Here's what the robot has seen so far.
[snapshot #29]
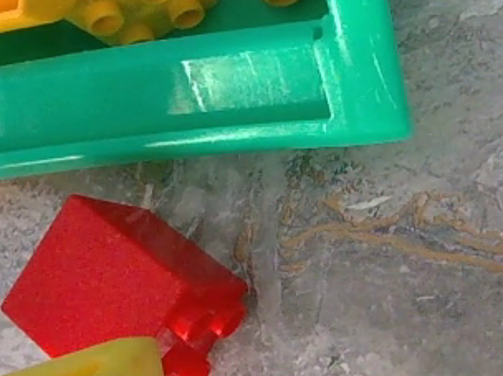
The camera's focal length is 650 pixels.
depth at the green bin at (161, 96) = 14 cm
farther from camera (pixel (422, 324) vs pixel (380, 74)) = pixel (422, 324)
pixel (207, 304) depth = 15 cm
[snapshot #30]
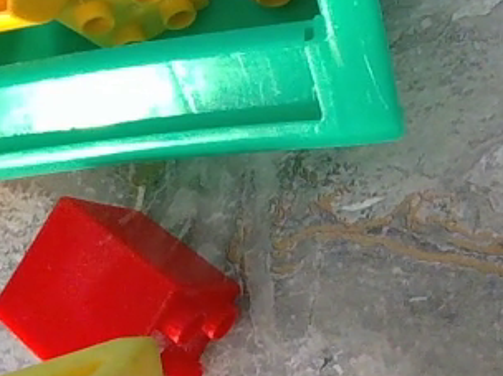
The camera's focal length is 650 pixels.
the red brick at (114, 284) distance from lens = 15 cm
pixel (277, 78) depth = 13 cm
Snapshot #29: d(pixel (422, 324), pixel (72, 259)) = 8 cm
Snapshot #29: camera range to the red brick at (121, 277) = 15 cm
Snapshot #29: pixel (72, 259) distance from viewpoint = 15 cm
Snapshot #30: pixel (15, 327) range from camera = 16 cm
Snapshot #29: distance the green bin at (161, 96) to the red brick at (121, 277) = 4 cm
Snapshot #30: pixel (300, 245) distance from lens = 16 cm
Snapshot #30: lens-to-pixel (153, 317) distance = 14 cm
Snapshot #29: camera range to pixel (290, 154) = 17 cm
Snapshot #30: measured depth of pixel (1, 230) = 20 cm
